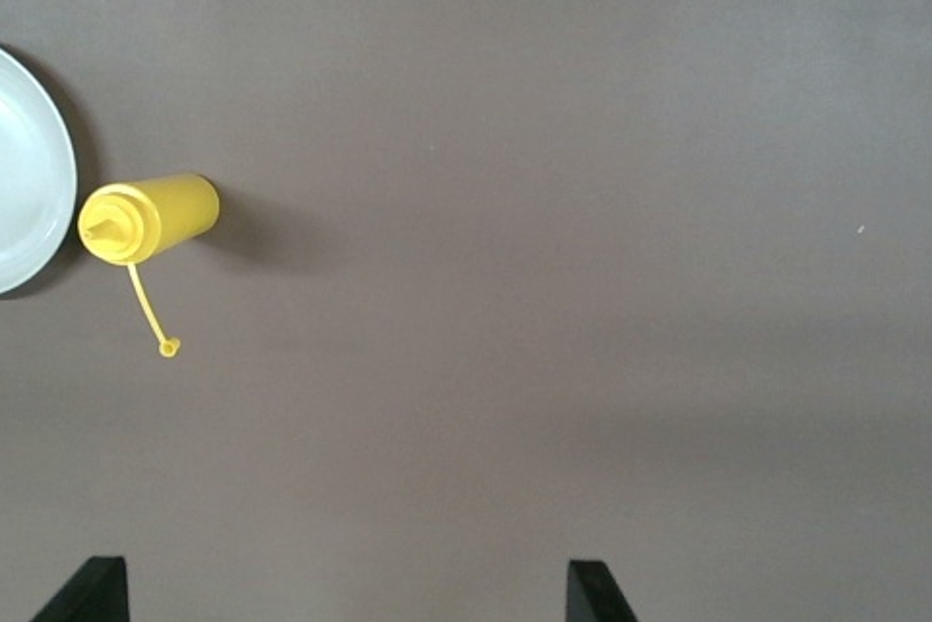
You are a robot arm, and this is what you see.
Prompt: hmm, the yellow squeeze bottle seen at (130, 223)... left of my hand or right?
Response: Left

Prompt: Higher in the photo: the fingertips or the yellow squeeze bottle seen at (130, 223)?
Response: The yellow squeeze bottle seen at (130, 223)

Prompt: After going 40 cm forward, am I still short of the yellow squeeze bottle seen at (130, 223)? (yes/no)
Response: No

